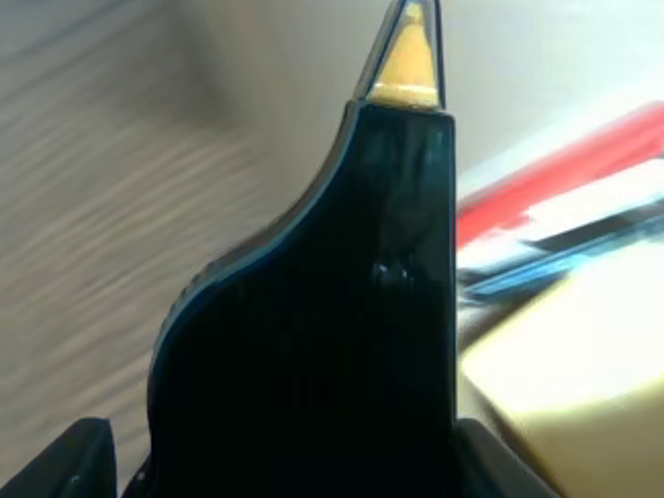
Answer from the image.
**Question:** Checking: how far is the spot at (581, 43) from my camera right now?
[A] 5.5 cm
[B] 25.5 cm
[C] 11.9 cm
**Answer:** [B]

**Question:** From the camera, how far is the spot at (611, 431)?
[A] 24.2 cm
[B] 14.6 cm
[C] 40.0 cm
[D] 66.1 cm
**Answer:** [A]

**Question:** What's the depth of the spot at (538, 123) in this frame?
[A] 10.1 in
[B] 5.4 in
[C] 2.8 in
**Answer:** [A]

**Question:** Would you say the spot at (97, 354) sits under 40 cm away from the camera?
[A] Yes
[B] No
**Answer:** [A]

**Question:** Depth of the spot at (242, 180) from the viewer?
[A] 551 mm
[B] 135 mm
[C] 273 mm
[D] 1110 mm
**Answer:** [C]

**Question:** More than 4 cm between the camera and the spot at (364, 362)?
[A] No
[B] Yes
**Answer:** [B]

